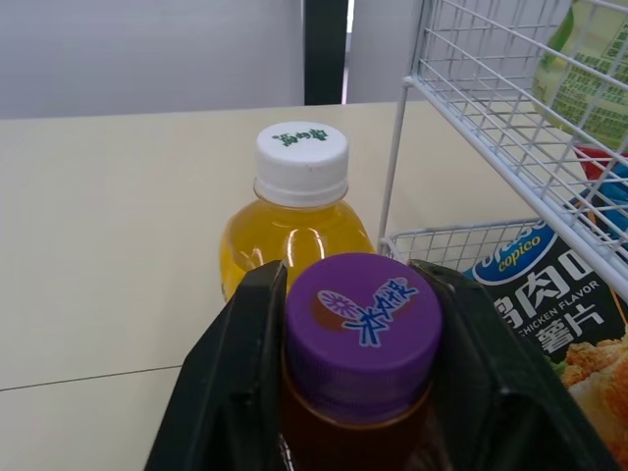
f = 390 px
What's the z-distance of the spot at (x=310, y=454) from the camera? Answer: 0.074m
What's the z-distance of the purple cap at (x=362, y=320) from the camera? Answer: 0.069m
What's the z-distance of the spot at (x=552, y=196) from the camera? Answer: 0.112m
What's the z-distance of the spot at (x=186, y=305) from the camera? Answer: 0.267m
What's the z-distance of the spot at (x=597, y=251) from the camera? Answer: 0.093m
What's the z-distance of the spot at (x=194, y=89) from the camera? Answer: 0.643m
